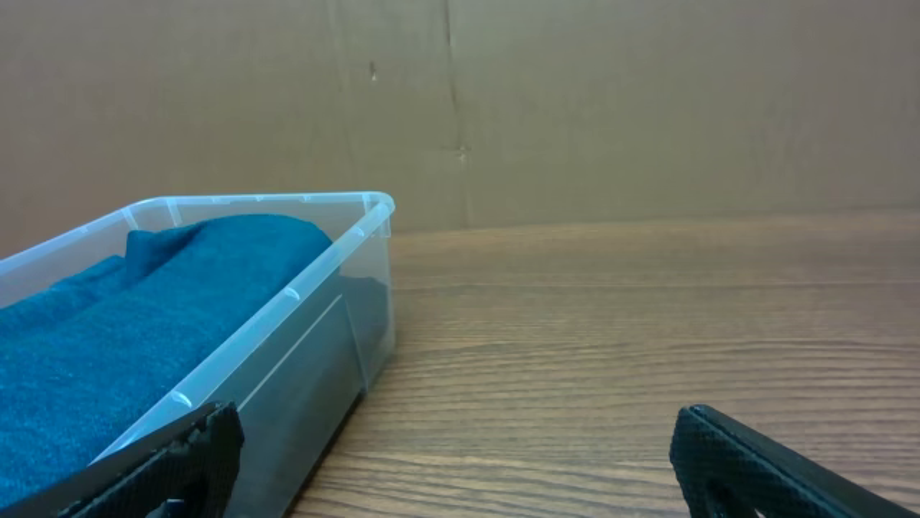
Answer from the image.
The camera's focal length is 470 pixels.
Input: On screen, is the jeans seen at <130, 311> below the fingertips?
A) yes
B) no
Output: B) no
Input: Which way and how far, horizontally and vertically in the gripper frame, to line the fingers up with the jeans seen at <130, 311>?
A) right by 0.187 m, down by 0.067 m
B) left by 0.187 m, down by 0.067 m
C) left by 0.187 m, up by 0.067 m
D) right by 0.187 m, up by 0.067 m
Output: B) left by 0.187 m, down by 0.067 m
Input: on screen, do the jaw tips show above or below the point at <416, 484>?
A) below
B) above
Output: B) above
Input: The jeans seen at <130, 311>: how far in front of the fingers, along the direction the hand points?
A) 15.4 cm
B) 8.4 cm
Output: A) 15.4 cm
